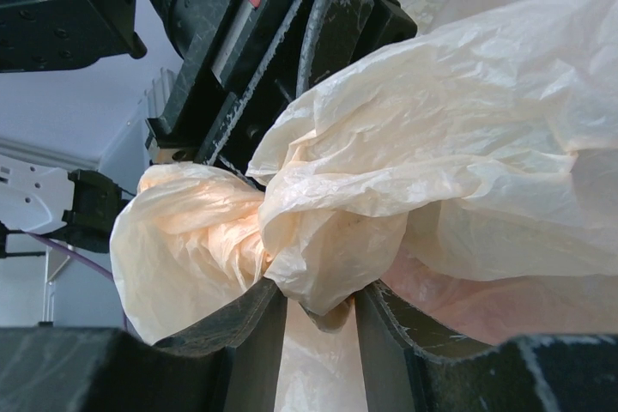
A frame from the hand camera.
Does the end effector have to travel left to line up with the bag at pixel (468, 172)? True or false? False
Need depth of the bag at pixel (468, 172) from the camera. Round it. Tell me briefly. It's 0.09 metres away.
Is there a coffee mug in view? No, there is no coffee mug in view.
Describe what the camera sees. A crumpled, thin, cream-coloured plastic bag fills much of the view, bunched up near the dark gripper fingers at the bottom edge. Black mechanical parts are above it, and a white and black piece of equipment is on the left. The background is pale.
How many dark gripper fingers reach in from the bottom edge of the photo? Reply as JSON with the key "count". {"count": 2}
